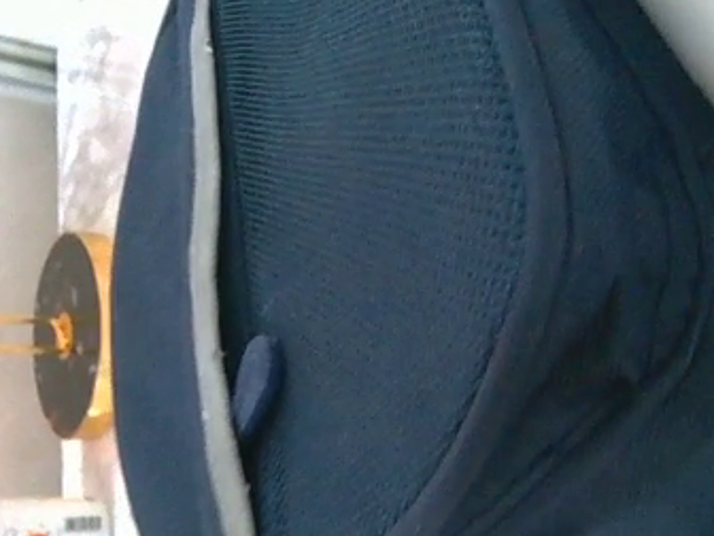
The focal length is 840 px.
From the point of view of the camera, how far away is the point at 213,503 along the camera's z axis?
16.7 cm

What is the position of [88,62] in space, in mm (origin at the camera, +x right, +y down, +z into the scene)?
(-209, -158, 670)

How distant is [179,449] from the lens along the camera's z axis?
7.30 inches

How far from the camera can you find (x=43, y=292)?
658mm

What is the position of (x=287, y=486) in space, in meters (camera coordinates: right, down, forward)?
(-0.014, 0.043, 0.160)

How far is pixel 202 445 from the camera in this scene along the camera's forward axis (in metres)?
0.17

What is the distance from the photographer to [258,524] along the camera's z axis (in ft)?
0.54

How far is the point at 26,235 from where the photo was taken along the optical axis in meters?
0.76

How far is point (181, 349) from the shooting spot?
0.632 ft

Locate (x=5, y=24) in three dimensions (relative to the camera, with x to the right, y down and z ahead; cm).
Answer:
(-29.9, -20.5, 73.3)

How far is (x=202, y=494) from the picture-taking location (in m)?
0.17

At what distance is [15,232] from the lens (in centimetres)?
75.8
